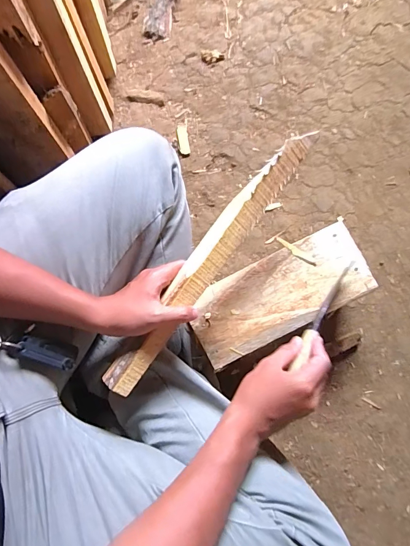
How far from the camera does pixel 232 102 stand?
29.97 inches

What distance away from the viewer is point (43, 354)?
40.8 centimetres

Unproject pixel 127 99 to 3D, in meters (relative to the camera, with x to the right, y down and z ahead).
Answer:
(-0.164, -0.367, 0.763)

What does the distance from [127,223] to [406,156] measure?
23.33 inches

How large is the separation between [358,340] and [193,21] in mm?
745

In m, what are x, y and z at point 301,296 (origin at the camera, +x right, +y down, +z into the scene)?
(0.143, 0.036, 0.543)

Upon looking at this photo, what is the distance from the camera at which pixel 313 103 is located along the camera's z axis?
750mm

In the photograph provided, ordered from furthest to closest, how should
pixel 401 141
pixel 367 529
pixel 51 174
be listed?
pixel 401 141
pixel 367 529
pixel 51 174

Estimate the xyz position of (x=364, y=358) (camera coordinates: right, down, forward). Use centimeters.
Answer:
(28.4, 15.4, 65.2)

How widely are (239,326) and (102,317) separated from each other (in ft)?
0.701

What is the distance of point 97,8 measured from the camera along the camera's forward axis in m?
0.778

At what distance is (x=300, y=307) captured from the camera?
54.0cm

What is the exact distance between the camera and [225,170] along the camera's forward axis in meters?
0.731

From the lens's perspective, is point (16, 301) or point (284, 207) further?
point (284, 207)

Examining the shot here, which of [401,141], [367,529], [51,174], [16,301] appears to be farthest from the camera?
[401,141]

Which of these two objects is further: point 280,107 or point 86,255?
point 280,107

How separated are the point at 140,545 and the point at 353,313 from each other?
0.512m

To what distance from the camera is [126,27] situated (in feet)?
2.631

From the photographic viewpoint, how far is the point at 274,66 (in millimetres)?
768

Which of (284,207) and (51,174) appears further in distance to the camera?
(284,207)

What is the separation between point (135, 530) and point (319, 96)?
2.607ft

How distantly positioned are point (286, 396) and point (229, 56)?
27.99 inches

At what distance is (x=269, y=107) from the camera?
0.751m
